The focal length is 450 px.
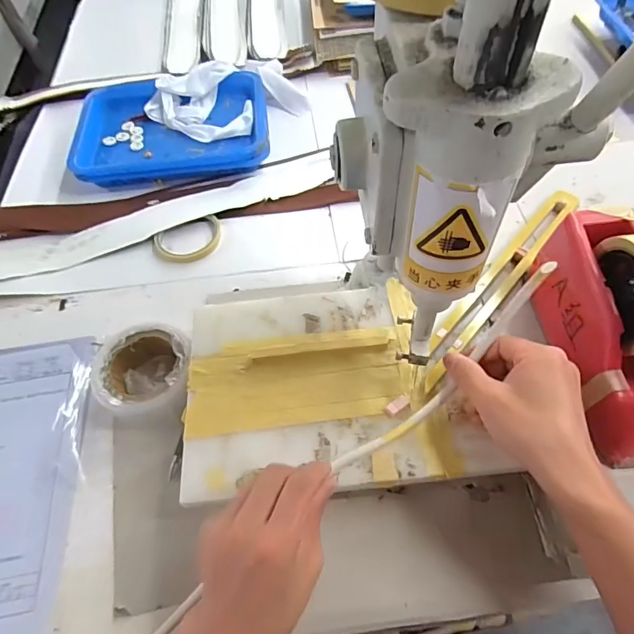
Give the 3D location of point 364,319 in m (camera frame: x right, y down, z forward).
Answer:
(0.048, 0.003, 0.458)

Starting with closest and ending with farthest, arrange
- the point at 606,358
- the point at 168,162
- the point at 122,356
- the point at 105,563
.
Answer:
the point at 606,358 → the point at 105,563 → the point at 122,356 → the point at 168,162

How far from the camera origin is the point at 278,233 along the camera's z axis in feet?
1.972

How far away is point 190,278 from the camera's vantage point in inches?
22.55

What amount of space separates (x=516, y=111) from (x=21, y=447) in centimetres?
51.8

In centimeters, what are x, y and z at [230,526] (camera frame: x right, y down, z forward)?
(-5.6, 13.6, 29.3)

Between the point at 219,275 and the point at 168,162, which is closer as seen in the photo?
the point at 219,275

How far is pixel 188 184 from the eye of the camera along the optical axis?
0.666 meters

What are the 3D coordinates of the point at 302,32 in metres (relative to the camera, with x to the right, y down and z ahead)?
(-0.027, -0.525, 0.845)

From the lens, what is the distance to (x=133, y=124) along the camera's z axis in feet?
2.330

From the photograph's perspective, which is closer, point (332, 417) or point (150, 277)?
point (332, 417)

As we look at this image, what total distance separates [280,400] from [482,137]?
285 mm

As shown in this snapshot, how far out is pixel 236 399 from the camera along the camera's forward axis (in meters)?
0.414

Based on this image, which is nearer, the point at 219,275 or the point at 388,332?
the point at 388,332

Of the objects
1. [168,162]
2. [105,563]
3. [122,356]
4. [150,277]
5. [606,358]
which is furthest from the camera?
[168,162]

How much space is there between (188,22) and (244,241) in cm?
53.6

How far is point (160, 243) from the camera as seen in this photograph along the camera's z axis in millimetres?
600

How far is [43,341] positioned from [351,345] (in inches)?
14.57

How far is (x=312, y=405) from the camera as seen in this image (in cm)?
41.0

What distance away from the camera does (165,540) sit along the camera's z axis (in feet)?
1.346

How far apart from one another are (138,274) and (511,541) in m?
0.500

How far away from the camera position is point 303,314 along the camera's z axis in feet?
1.518

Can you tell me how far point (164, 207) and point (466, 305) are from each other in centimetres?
42.0
